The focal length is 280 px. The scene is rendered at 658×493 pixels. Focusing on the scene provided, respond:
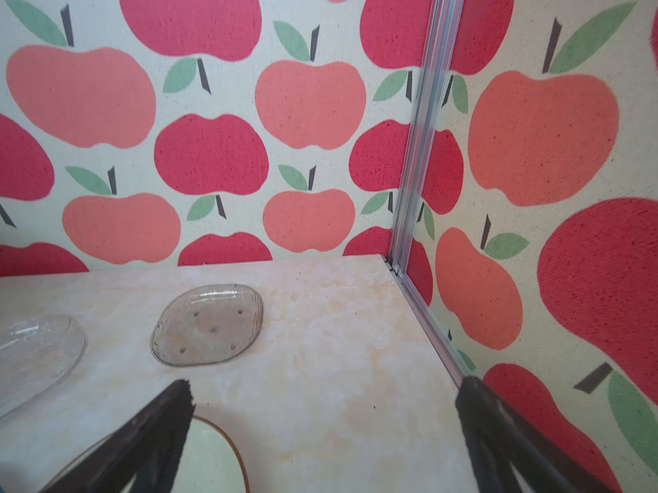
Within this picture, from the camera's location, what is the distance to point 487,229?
379mm

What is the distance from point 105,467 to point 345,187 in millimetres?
514

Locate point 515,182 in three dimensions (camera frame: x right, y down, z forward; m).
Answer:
(0.223, -0.073, 0.331)

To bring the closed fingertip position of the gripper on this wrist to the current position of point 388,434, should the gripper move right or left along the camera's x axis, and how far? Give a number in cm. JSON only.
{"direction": "right", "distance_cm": 6.6}

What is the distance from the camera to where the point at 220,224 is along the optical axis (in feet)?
1.737

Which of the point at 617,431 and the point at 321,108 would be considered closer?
the point at 617,431

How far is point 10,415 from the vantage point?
297mm

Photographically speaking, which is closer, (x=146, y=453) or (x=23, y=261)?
(x=146, y=453)

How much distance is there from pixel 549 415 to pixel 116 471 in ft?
1.312

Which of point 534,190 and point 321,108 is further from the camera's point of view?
point 321,108

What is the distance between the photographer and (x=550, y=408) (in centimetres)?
31.0

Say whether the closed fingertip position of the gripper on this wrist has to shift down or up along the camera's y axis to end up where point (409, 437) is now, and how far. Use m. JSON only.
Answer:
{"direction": "down", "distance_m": 0.145}

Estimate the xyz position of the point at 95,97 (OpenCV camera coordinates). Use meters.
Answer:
(-0.353, -0.211, 0.399)

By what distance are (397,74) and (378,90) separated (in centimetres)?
3.8

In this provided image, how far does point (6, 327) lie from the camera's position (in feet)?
1.267

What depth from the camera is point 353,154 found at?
517 millimetres

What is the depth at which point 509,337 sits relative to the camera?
35.7 centimetres

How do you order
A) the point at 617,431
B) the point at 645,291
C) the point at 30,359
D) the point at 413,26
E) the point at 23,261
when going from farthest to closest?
the point at 23,261
the point at 413,26
the point at 30,359
the point at 617,431
the point at 645,291

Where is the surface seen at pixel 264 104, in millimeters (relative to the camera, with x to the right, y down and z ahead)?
(-108, -223, 449)

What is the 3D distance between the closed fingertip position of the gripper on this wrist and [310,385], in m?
0.274

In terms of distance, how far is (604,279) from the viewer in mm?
249

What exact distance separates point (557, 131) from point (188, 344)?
49.4 cm

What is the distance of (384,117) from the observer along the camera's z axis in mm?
494

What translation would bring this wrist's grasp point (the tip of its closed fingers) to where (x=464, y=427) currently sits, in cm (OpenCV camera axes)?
(4.5, 0.7, -0.6)

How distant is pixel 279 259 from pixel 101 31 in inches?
16.53

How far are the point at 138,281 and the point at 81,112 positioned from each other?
0.865 ft

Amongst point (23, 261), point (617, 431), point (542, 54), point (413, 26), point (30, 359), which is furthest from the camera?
point (23, 261)
